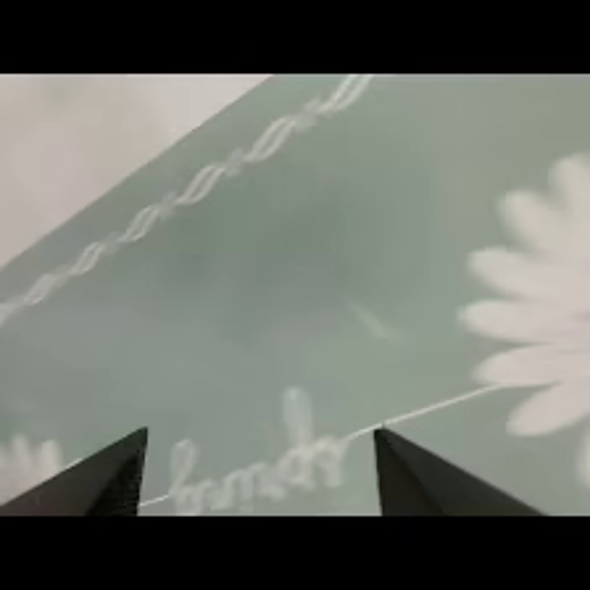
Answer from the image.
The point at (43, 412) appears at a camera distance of 31.4 cm.
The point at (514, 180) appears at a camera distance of 20.0 cm.
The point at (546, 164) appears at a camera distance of 19.6 cm.
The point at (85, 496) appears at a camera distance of 14.2 cm.
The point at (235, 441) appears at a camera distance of 27.0 cm.
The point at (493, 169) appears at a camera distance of 20.2 cm.
